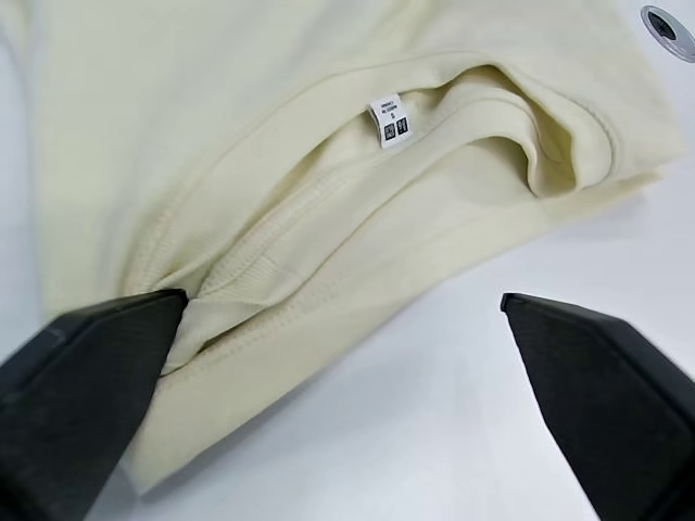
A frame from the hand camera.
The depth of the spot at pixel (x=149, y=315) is 8 cm.
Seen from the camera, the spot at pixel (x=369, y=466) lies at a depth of 11 cm.
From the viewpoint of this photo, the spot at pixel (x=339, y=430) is 11 cm away.
